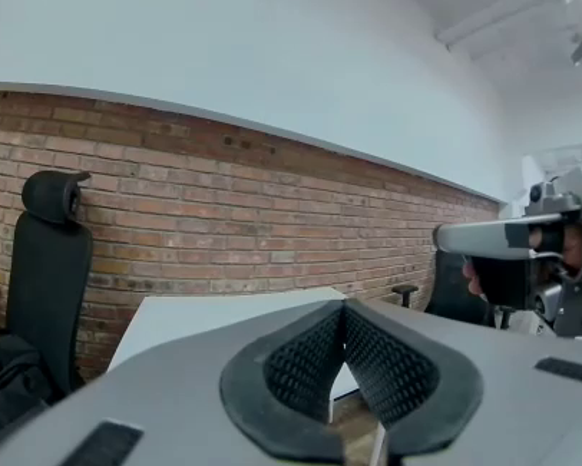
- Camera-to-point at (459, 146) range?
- around 125.9 centimetres
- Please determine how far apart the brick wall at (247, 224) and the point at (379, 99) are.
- around 89.3 centimetres
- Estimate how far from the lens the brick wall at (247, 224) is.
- around 88.0 centimetres
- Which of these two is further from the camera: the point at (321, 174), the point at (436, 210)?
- the point at (436, 210)
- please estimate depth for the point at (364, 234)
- around 111.5 centimetres
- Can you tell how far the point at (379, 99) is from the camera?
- around 91.7 centimetres
